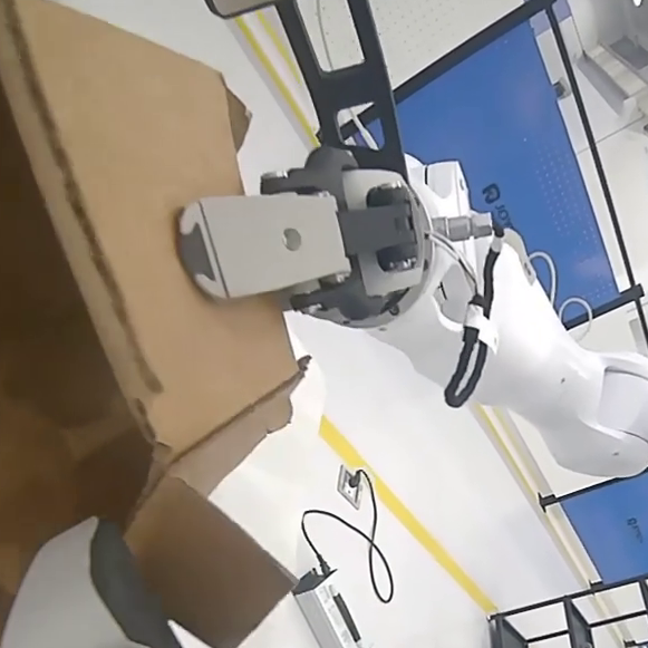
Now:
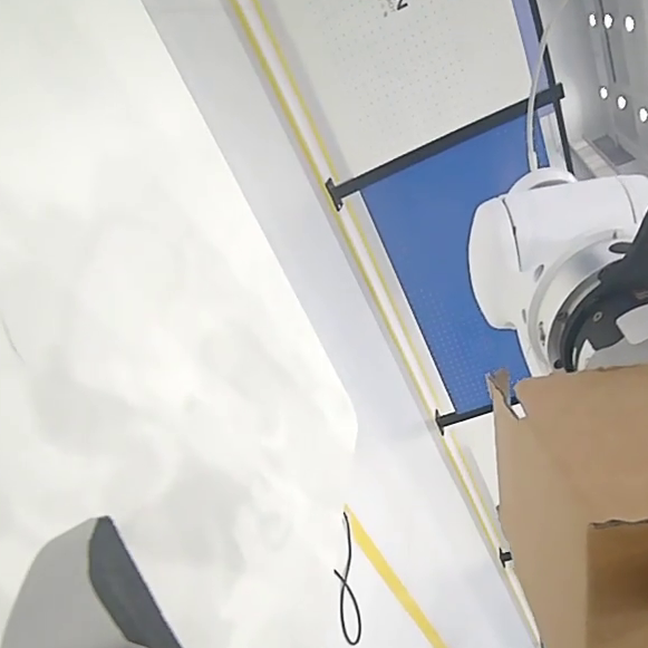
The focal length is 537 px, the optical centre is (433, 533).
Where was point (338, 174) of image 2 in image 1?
hidden
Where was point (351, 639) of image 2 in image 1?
[384, 598]
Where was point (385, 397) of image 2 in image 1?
[403, 351]
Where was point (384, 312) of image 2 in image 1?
hidden
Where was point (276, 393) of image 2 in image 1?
hidden
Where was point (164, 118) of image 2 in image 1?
hidden
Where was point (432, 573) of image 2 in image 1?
[467, 525]
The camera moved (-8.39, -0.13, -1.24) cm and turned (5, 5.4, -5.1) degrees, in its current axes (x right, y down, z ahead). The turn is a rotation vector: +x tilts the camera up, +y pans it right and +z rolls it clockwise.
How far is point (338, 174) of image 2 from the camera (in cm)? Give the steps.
Same point in image 1: hidden, so can't triangulate
Depth by eye ≈ 267.2 cm
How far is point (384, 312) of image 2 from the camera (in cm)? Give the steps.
Same point in image 1: hidden, so can't triangulate
Depth by eye ≈ 305.7 cm
